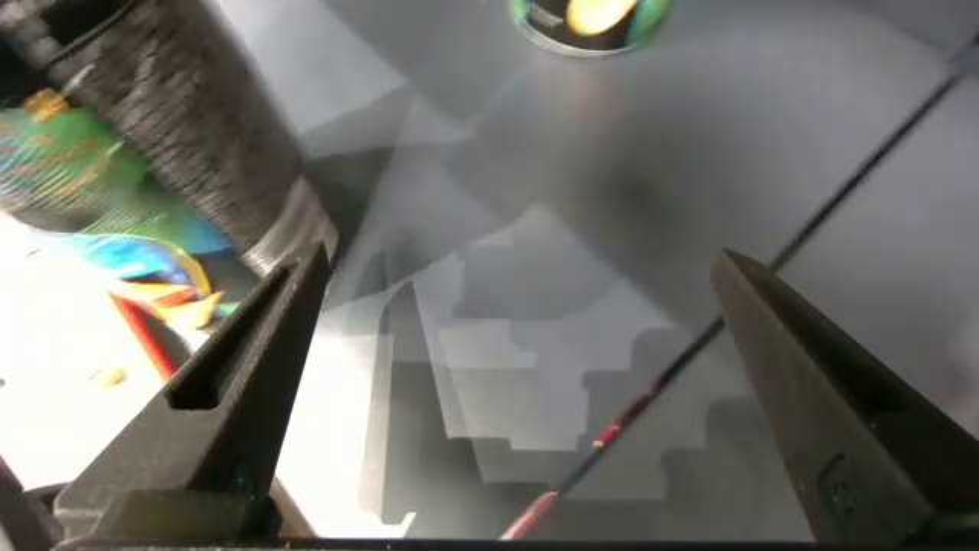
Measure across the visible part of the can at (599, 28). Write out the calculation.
Real span ≈ 5.6 cm
Edge pixels: (523, 28), (655, 28)
Span in pixels = 655 - 523 = 132 px
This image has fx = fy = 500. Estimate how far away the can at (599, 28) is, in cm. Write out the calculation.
Distance = focal length * real span / span in pixels = 500 * 5.6 / 132 = 21.2 cm
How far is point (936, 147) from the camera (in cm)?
20.2
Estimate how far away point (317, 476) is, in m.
0.152
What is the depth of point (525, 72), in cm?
21.7
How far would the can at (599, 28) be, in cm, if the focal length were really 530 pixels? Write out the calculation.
Distance = focal length * real span / span in pixels = 530 * 5.6 / 132 = 22.5 cm
